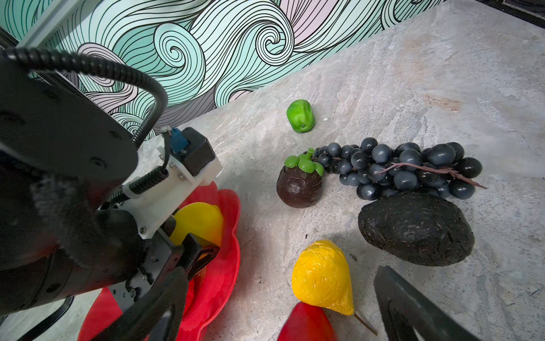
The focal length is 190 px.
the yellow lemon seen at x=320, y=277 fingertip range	0.084 metres
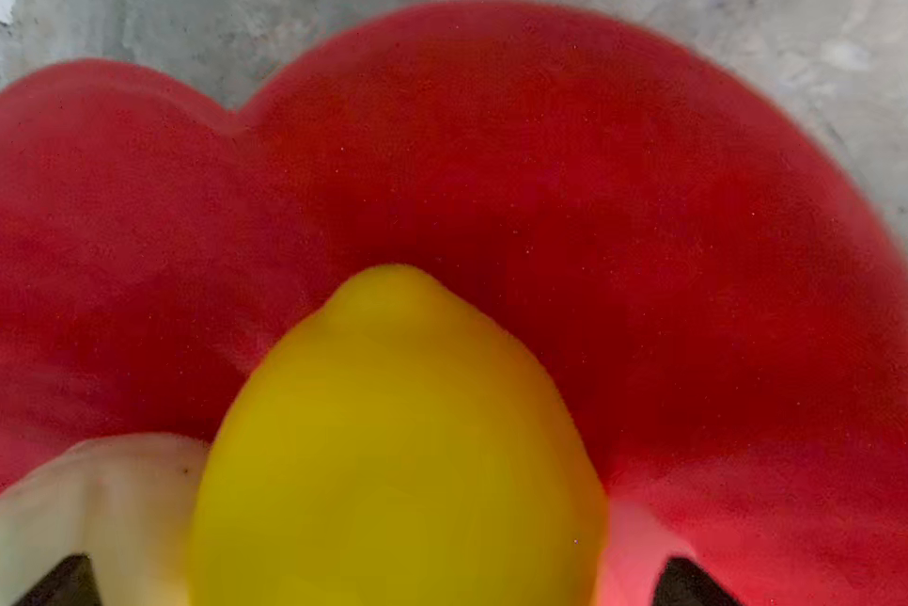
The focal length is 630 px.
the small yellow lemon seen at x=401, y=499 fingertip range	0.023 metres
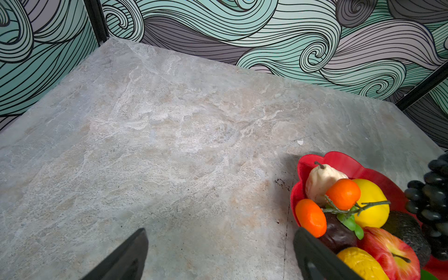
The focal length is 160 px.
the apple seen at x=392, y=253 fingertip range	0.250 metres
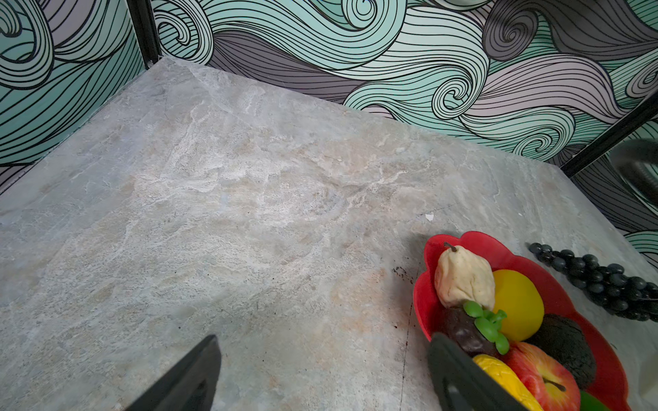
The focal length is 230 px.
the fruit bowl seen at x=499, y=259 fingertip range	0.352 metres
